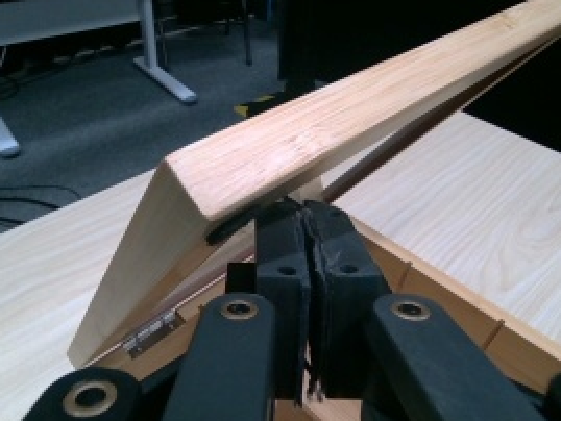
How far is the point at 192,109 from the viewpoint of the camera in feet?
6.34

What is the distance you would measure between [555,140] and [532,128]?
55 mm

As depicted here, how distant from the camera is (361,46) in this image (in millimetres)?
1465

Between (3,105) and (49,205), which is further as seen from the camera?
(3,105)

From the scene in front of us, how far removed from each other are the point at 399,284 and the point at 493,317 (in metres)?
0.07

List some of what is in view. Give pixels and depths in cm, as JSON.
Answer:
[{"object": "raised lid", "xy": [359, 124], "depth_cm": 9.6}]

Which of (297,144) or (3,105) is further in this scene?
(3,105)

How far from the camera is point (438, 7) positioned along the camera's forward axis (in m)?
1.19

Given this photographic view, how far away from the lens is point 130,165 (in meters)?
1.58

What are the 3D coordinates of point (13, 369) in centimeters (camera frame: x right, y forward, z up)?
(-19.5, 31.8, -11.7)

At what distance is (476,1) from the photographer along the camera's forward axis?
110.0 cm

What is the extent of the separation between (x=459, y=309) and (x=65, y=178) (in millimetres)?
1454

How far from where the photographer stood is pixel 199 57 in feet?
7.89

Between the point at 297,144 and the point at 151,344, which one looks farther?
the point at 151,344

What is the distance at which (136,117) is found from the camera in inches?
72.32

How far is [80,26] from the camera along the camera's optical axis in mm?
1873

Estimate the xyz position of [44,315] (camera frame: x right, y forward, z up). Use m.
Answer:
(-0.191, 0.356, -0.086)

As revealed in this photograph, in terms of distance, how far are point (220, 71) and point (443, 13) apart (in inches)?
51.63
